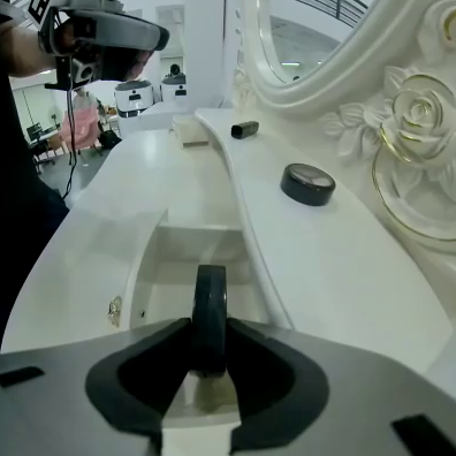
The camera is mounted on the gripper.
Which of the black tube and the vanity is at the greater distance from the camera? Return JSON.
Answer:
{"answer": "black tube"}
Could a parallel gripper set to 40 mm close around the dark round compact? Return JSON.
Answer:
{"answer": true}
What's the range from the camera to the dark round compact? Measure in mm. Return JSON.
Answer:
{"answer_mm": 109}
